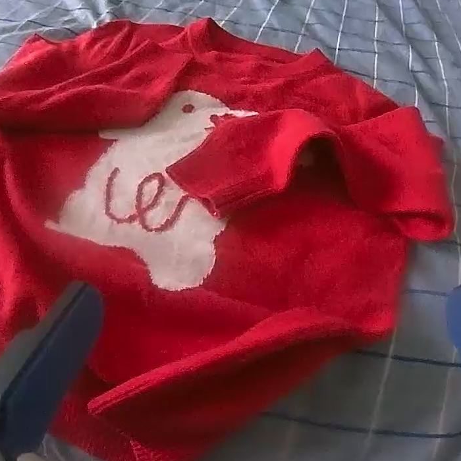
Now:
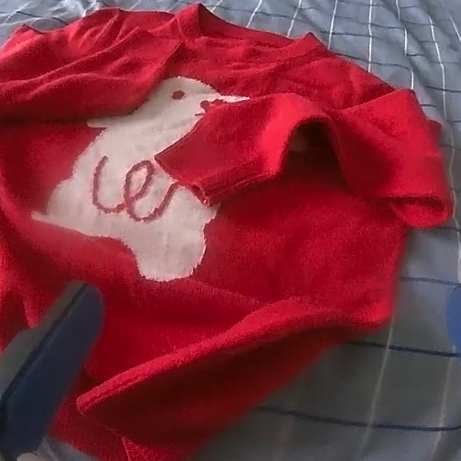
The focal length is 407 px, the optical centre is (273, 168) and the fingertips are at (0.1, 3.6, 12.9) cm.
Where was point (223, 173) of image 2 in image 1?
[233, 186]
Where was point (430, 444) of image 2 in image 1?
[430, 450]
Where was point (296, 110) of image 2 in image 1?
[303, 125]
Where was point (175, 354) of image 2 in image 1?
[186, 361]
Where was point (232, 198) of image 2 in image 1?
[242, 211]
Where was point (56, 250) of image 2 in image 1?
[69, 258]
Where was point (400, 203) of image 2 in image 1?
[402, 218]
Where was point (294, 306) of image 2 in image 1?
[300, 316]
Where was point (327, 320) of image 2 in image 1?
[332, 330]
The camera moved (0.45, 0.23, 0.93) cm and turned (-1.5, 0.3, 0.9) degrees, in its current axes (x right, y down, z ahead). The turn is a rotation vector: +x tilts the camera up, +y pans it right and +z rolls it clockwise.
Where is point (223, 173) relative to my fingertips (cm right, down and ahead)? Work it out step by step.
Match in image 1: (233, 186)
Lens distortion: small
Corrected for the turn = (233, 186) rotated by (1.5, -0.3, -0.9) degrees = (231, 176)
Disparity in x = 231 - 223 = 8 px, too small to triangulate
Depth by eye ≈ 28.5 cm
Right of the camera = (x - centre x) · depth / focal length = (223 - 273) · 28.5 / 407 = -3.5 cm
Down from the camera = (y - centre y) · depth / focal length = (173 - 168) · 28.5 / 407 = 0.4 cm
Offset = (right, down, depth) - fingertips = (-3.5, 0.4, 28.5) - (0.1, 3.6, 12.9) = (-3.6, -3.2, 15.6) cm
Between the fingers? no
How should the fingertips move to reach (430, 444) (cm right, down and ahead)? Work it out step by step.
Match in image 1: (430, 450)
Lens distortion: too large to triangulate
Depth by eye ≈ 19.9 cm
Right of the camera ≈ 9.9 cm
Down from the camera ≈ 17.5 cm
Offset = (right, down, depth) - fingertips = (9.9, 17.5, 19.9) - (0.1, 3.6, 12.9) = (9.8, 13.9, 7.0) cm
Between the fingers? no
